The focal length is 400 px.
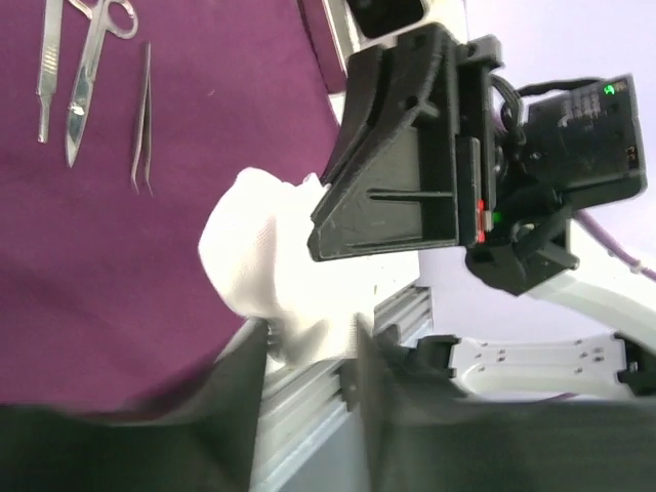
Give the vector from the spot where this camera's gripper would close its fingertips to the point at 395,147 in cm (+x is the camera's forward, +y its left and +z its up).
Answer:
(2.6, -3.4, 6.9)

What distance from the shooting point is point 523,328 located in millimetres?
796

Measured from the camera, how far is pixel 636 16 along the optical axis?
630 mm

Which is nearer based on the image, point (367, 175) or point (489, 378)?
point (367, 175)

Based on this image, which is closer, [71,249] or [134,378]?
[71,249]

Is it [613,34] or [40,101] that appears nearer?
[40,101]

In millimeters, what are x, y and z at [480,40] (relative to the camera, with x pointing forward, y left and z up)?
(182, -67, 96)

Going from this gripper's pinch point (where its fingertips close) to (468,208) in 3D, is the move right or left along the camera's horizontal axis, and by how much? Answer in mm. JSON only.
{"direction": "right", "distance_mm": 70}

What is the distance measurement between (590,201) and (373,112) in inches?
6.39

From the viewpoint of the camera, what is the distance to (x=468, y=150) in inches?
7.17

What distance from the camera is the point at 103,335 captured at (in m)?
0.279

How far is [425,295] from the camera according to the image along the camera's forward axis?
34.64 inches

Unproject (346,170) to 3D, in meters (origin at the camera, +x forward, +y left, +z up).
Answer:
(0.159, -0.005, 0.031)

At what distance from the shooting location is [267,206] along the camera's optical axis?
0.448ft

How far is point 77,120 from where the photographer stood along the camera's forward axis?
0.265m

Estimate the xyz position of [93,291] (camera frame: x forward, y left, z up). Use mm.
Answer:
(273, 166, -29)

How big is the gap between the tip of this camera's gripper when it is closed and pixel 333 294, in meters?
0.011

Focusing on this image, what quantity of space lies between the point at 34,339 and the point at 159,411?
0.783 ft

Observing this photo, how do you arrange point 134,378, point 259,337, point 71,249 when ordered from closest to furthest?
point 259,337 → point 71,249 → point 134,378

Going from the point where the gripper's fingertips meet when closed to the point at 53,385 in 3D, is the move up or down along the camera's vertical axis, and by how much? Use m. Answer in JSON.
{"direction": "down", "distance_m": 0.062}

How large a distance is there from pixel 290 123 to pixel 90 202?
25.4cm

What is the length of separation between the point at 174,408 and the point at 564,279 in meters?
0.314

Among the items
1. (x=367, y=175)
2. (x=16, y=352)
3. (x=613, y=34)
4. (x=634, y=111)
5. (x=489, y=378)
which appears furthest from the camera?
(x=613, y=34)

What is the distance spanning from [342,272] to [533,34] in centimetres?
76.0

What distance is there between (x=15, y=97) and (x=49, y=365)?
6.49 inches

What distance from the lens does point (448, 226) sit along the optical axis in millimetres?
185

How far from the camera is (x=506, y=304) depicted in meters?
0.805
